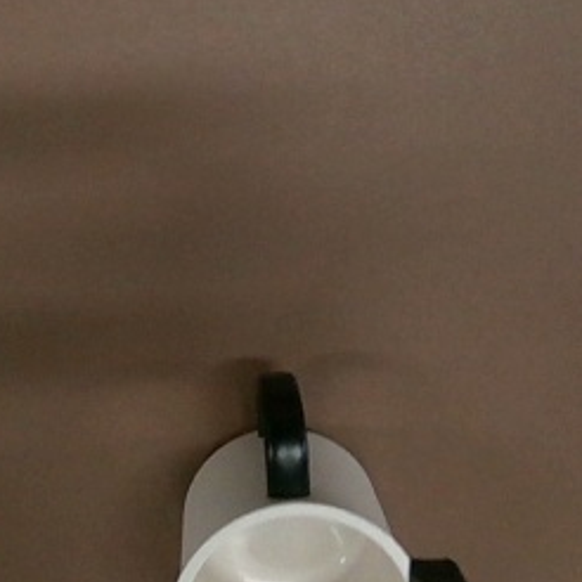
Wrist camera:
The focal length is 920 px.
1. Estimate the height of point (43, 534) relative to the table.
It's 0.0 cm up.
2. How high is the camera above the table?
The camera is at 38.6 cm.
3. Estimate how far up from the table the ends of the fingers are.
The drop is 23.8 cm.
